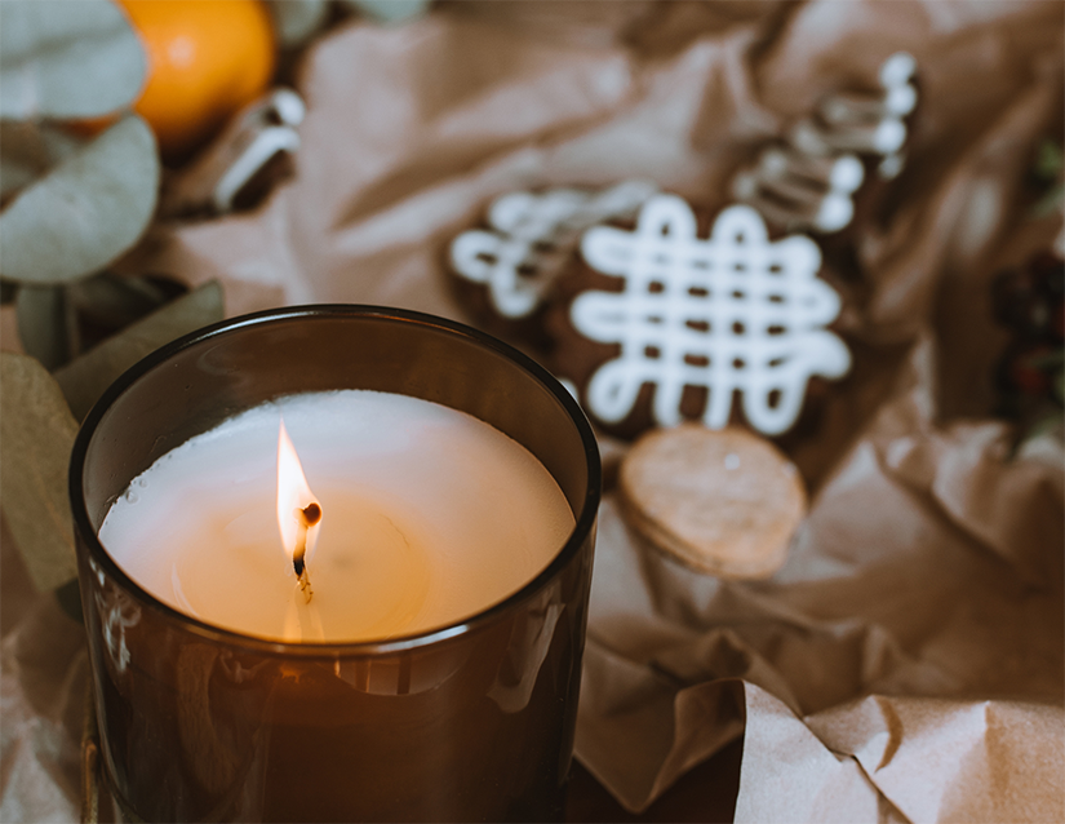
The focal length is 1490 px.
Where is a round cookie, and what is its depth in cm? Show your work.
Position in the image: (695, 322)
Opposite edges: (547, 322), (831, 322)
Apparent span = 831 − 547 = 284 px
Real span ≈ 7.0 cm
Depth = focal length × real span ÷ apparent span = 1490 × 7.0 ÷ 284 = 36.7 cm
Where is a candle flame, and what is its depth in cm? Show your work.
Position in the image: (296, 506)
Opposite edges: (283, 419), (309, 596)
Apparent span = √((309 − 283)² + (596 − 419)²) = 179 px
Real span ≈ 2.6 cm
Depth = focal length × real span ÷ apparent span = 1490 × 2.6 ÷ 179 = 21.6 cm
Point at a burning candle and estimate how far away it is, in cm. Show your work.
Position in the image: (363, 530)
Opposite edges: (100, 534), (568, 506)
Apparent span = √((568 − 100)² + (534 − 506)²) = 469 px
Real span ≈ 7.0 cm
Depth = focal length × real span ÷ apparent span = 1490 × 7.0 ÷ 469 = 22.2 cm
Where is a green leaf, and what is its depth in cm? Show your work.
Position in the image: (136, 345)
Opposite edges: (63, 393), (221, 289)
Apparent span = √((221 − 63)² + (393 − 289)²) = 189 px
Real span ≈ 3.4 cm
Depth = focal length × real span ÷ apparent span = 1490 × 3.4 ÷ 189 = 26.8 cm
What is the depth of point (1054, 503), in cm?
33.0
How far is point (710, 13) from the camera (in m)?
0.446
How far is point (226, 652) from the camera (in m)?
0.186
